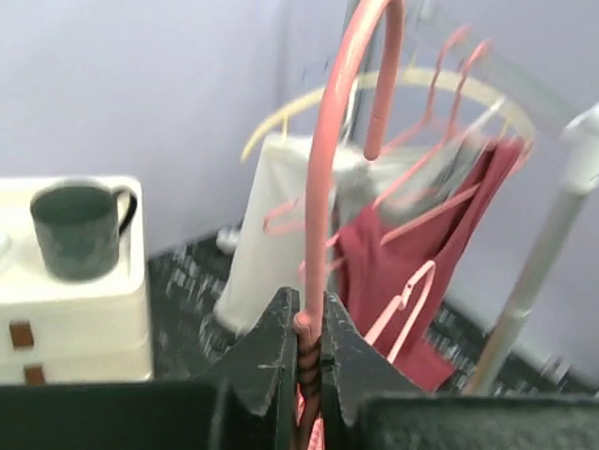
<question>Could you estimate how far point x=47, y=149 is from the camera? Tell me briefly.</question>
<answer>The distance from the camera to point x=47, y=149 is 30 in.</answer>
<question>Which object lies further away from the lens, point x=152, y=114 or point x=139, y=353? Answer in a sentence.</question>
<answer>Comparing point x=139, y=353 and point x=152, y=114, the more distant object is point x=152, y=114.</answer>
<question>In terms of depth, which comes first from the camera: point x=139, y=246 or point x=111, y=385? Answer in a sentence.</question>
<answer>Of the two, point x=139, y=246 and point x=111, y=385, the one nearest the camera is point x=111, y=385.</answer>
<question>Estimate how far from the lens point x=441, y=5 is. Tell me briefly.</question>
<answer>The scene depth at point x=441, y=5 is 37 in.</answer>
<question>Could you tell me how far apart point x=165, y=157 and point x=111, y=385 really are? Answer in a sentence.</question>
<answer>The direct distance between point x=165, y=157 and point x=111, y=385 works out to 37 in.</answer>
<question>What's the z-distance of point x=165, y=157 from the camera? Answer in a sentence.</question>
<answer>The distance from the camera to point x=165, y=157 comes out to 36 in.</answer>
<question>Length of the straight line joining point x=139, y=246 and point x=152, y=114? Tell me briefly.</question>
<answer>Between point x=139, y=246 and point x=152, y=114, the distance is 12 in.</answer>
